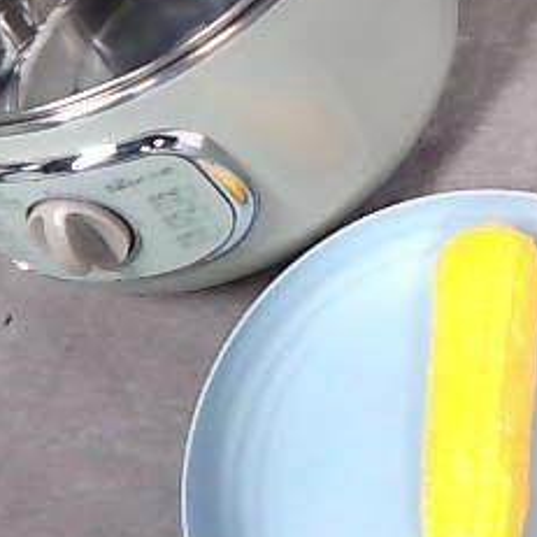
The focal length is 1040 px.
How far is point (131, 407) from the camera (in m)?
0.44
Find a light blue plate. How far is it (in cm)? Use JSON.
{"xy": [303, 447], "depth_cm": 39.4}
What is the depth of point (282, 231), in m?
0.42
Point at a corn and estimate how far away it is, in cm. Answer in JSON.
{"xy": [489, 280], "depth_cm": 37.1}
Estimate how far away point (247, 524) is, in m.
0.38
